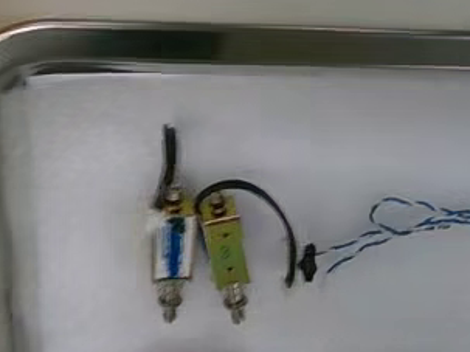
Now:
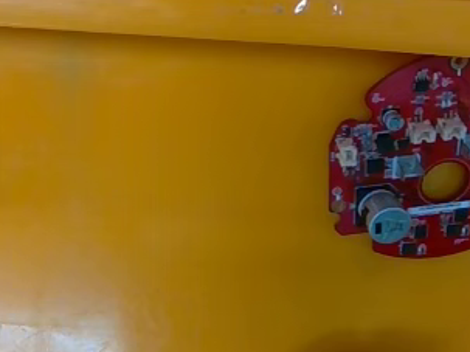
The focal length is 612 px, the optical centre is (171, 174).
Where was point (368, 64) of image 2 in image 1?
out of view
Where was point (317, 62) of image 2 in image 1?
out of view
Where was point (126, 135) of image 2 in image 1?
out of view
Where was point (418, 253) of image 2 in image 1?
out of view
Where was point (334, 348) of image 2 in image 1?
out of view
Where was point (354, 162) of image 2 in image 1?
out of view
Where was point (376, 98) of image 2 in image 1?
out of view
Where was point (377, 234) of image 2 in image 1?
out of view
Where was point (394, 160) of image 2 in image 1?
out of view
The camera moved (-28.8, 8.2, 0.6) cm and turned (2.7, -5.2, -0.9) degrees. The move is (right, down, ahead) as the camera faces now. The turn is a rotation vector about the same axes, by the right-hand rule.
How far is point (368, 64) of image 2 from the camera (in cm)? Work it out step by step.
In image 1: out of view, so can't triangulate
Depth by eye ≈ 22.6 cm
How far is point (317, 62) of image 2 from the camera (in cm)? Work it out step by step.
In image 1: out of view, so can't triangulate
Depth by eye ≈ 22.6 cm
